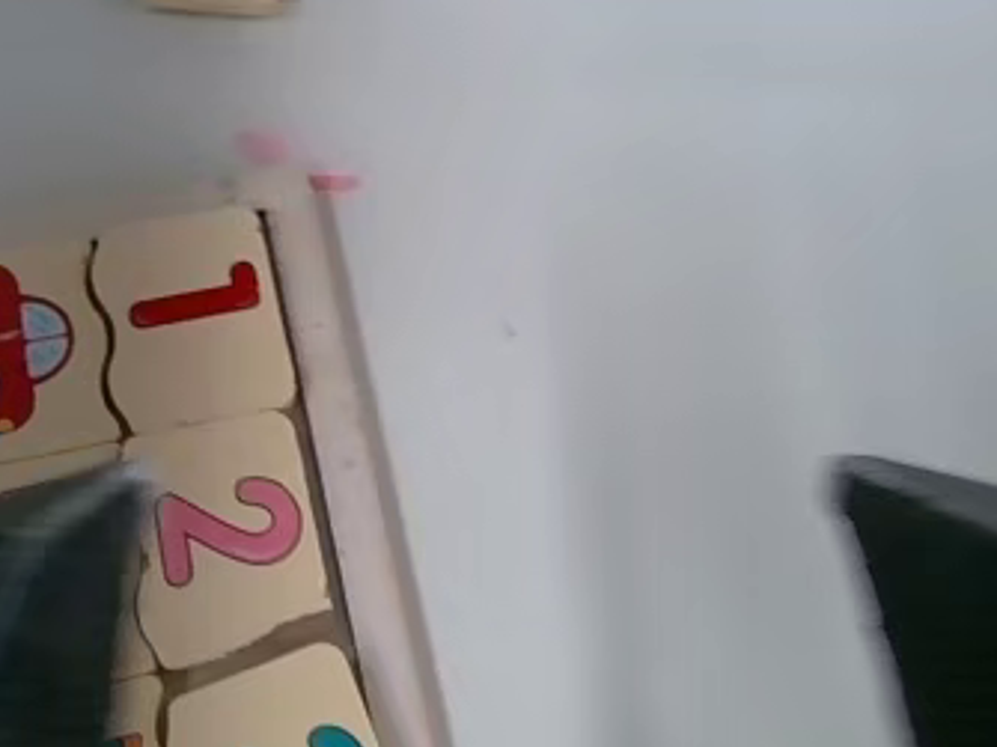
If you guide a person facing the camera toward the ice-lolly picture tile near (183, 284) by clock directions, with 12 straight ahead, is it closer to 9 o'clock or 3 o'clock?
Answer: 3 o'clock
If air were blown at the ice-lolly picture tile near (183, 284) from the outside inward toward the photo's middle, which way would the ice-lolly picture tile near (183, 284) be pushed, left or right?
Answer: right
